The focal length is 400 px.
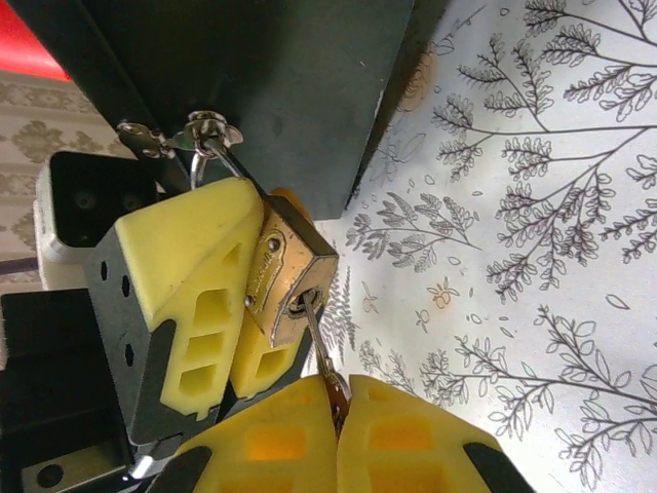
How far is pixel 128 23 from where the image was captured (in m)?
0.093

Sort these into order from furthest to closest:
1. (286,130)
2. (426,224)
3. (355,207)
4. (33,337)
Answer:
1. (355,207)
2. (426,224)
3. (286,130)
4. (33,337)

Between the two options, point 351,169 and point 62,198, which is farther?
point 351,169

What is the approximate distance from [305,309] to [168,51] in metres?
0.075

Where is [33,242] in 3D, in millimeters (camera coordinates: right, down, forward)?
(-482, -5, 640)

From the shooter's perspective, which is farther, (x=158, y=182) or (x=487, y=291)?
(x=158, y=182)

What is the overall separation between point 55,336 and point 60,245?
0.130ft

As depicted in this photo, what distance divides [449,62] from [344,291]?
14.0 centimetres

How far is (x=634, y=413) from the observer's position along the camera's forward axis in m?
0.095

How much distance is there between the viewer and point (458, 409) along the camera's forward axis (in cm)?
15.2

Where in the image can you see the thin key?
[316,340]

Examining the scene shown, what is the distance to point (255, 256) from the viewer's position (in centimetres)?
10.1

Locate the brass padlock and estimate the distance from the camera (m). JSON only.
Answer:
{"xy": [290, 269], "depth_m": 0.093}

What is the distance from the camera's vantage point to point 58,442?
4.53 inches

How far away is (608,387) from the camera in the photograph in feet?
0.331

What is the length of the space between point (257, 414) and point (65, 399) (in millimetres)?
80

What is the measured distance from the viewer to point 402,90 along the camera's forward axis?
0.188 meters

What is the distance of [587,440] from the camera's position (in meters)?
0.105

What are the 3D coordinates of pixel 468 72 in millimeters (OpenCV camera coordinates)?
(51, -64, 147)
